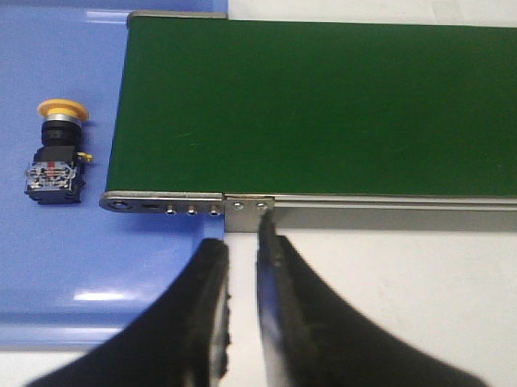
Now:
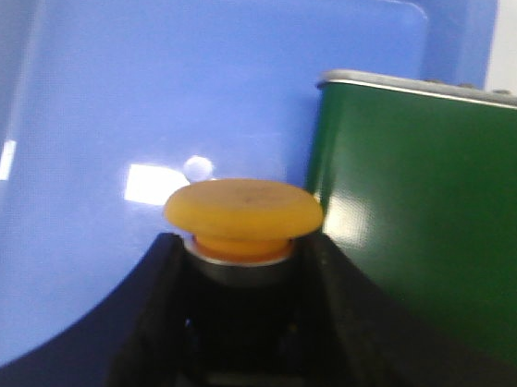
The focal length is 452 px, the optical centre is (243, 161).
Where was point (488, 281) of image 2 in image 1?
[221, 91]
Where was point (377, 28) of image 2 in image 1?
hidden
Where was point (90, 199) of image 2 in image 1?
[2, 130]
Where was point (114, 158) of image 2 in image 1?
[19, 105]
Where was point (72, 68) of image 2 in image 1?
out of view
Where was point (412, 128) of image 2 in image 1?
[175, 31]
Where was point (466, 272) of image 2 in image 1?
[209, 89]
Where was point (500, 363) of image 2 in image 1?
on the gripper
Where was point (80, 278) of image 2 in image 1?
out of view
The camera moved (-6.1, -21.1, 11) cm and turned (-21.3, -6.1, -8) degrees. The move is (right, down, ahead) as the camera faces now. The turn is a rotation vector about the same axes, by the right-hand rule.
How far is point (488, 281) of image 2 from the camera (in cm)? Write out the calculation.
Same point in image 1: (221, 91)
Lens distortion: small
With the camera's turn undone = (221, 91) rotated by (21.3, 6.1, 8) degrees = (294, -100)
Parallax in y = -100 - 281 = -381 px
Pixels from centre = -100 - 161 = -261 px
Depth = (focal length · move down - pixels from centre · move ahead) / parallax = (452 · (-21.1) - (-261) · 11) / (-381) = (-9537.2 - (-2871)) / (-381) = -6666.2 / (-381) = 17.5 cm
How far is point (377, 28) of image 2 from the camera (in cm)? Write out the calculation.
Same point in image 1: hidden, so can't triangulate
Estimated depth ≈ 25.2 cm
